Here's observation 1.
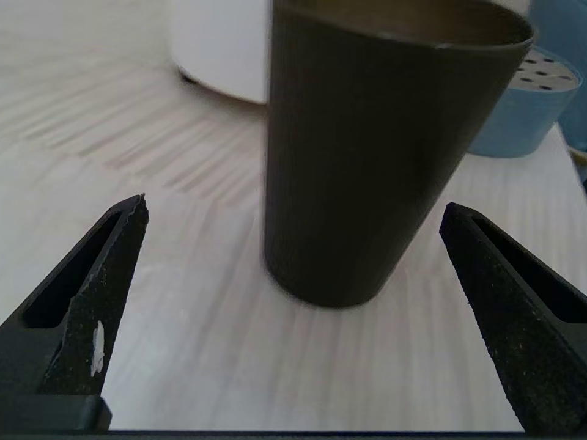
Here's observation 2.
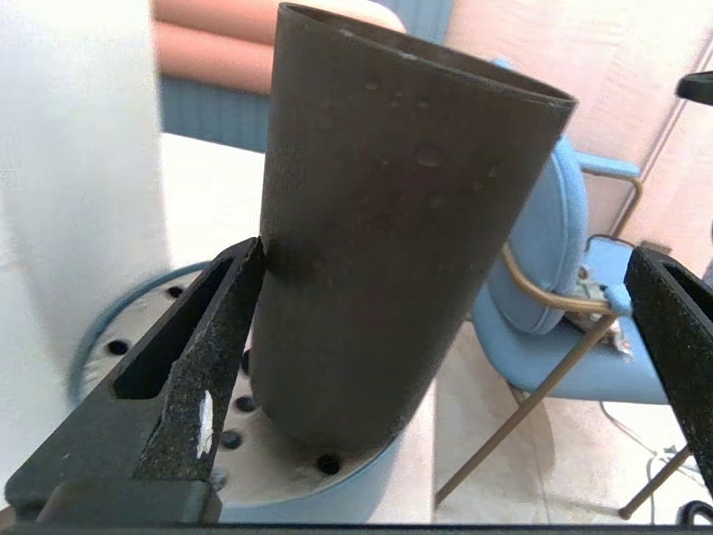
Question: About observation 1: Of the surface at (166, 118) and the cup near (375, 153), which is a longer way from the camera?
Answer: The surface at (166, 118)

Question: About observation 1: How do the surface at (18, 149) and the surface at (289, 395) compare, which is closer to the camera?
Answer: The surface at (289, 395)

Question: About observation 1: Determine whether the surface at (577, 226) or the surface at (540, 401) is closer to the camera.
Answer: The surface at (540, 401)

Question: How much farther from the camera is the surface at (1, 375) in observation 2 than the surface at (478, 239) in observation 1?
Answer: 3.9 centimeters

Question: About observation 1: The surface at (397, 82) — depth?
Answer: 10.4 centimeters

